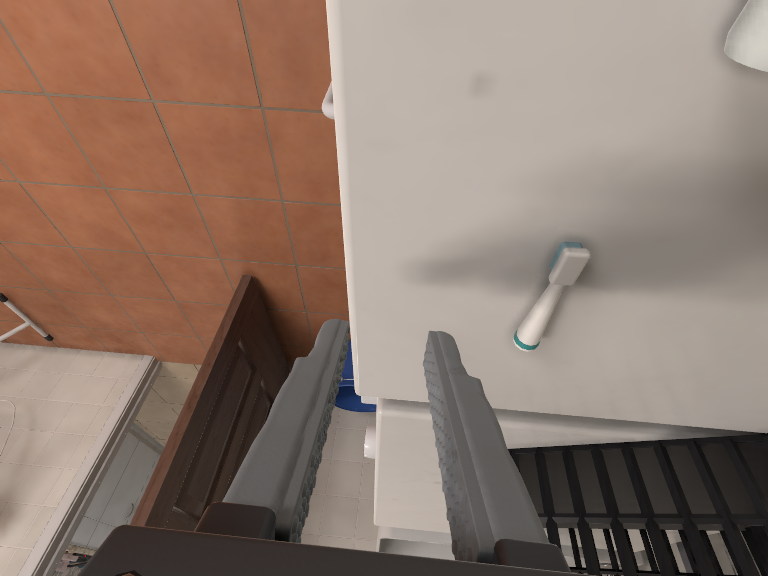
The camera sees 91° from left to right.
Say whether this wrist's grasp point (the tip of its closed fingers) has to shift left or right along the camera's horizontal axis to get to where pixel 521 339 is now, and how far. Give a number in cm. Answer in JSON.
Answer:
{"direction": "right", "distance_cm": 8.1}

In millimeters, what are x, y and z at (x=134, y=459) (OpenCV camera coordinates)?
(-2017, 1386, 3041)

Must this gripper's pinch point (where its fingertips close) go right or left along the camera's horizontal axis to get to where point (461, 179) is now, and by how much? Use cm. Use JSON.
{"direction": "right", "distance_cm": 3.2}

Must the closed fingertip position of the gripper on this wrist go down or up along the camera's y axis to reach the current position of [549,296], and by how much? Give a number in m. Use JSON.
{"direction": "up", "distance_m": 0.020}

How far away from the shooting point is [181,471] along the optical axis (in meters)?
1.099

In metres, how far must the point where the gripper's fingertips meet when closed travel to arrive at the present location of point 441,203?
0.067

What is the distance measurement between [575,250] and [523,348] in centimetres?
7.6

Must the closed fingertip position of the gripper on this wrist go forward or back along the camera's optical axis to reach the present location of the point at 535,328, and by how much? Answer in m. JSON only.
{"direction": "forward", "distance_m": 0.047}

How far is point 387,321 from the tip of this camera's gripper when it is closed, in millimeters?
75

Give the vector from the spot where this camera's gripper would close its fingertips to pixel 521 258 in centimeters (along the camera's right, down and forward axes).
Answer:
(6.8, -3.9, 2.4)

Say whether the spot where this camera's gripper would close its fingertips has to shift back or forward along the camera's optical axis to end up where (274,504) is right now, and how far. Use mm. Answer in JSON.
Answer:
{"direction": "back", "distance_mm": 95}

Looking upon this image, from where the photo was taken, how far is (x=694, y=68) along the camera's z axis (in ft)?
0.400

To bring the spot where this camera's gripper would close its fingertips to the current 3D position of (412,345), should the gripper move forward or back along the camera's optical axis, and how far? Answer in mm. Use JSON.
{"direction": "forward", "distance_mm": 94}

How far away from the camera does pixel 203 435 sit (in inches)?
48.41

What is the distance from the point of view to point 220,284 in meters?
1.590

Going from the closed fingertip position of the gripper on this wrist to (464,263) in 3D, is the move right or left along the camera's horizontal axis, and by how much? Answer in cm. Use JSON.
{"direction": "right", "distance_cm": 4.1}

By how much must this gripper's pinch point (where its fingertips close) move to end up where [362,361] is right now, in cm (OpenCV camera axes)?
(-1.8, 3.1, 11.6)

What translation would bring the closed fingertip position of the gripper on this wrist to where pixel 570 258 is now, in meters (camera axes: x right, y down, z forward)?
(0.085, -0.038, 0.007)
